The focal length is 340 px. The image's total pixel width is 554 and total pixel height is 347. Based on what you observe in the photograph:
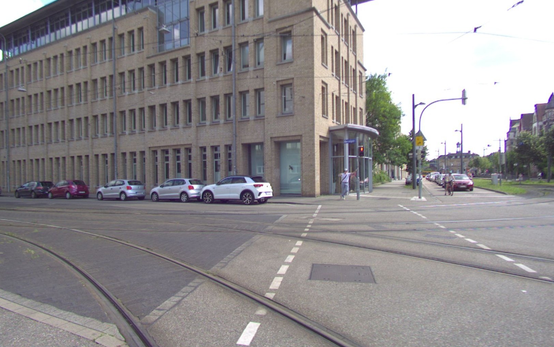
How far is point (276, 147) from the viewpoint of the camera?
74.0 ft

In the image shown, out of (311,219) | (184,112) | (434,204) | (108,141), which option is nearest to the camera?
(311,219)

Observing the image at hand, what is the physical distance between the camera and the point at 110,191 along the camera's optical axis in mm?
22528

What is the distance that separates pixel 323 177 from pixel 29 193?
23884 millimetres

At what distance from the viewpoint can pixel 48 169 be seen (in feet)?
111

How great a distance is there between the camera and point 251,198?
57.6 ft

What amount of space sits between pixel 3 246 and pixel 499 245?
10.3 meters

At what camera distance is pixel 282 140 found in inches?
861

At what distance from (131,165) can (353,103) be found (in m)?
19.9

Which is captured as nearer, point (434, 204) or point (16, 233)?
point (16, 233)

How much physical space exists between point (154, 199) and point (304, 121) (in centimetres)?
1044

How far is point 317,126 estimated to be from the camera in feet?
69.3

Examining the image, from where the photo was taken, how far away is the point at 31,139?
3598cm

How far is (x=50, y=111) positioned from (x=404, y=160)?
120 ft

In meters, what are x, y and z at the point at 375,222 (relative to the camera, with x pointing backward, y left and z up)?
(-10.65, -3.03, -1.46)

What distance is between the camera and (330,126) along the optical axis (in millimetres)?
23406

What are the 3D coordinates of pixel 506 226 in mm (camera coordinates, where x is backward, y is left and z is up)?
(-9690, -6280, -1399)

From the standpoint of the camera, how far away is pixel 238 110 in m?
23.4

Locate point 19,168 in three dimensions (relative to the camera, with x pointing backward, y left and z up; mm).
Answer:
(-37026, 29296, 620)

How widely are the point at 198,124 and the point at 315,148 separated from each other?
377 inches

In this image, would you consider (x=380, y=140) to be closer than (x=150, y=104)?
No

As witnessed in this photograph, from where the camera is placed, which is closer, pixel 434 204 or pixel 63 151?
pixel 434 204

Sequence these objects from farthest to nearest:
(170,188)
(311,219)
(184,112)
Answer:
(184,112), (170,188), (311,219)
